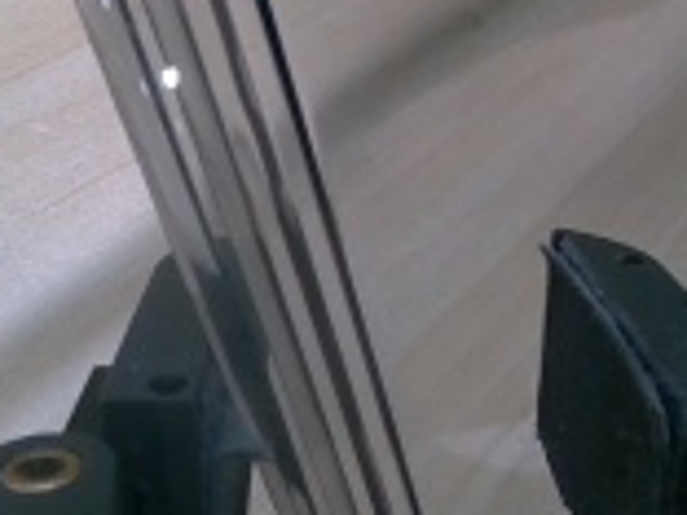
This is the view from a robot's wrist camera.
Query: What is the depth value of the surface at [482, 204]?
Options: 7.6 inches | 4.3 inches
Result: 7.6 inches
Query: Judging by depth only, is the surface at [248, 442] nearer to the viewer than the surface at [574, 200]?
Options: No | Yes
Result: Yes
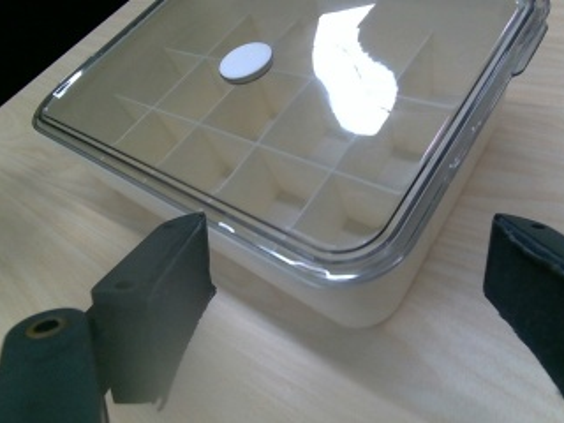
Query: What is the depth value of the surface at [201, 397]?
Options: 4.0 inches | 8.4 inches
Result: 8.4 inches
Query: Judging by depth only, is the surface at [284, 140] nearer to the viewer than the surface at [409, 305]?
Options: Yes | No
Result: No
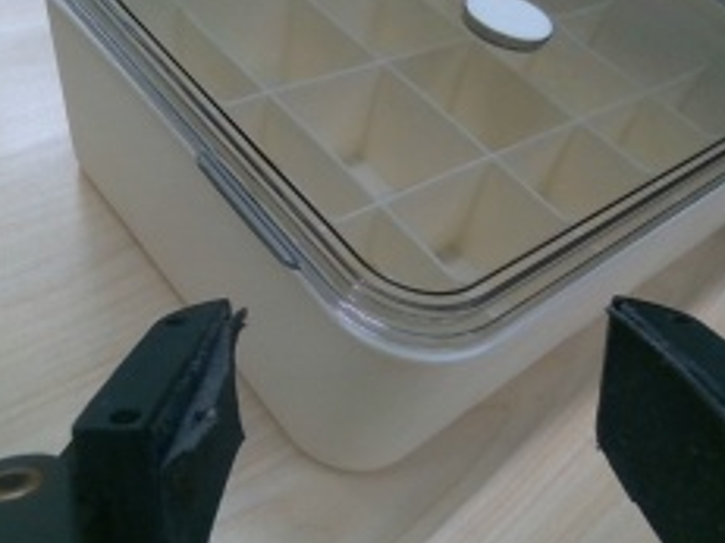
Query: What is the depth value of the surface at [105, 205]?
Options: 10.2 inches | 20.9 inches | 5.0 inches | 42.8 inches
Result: 10.2 inches
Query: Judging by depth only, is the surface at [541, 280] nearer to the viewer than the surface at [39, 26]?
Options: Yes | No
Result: Yes
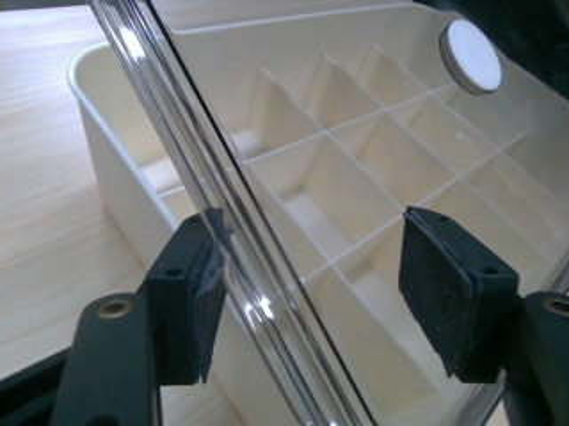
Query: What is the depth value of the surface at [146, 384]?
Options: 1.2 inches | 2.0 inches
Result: 2.0 inches
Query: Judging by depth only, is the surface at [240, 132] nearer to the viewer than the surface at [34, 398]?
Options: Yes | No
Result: No
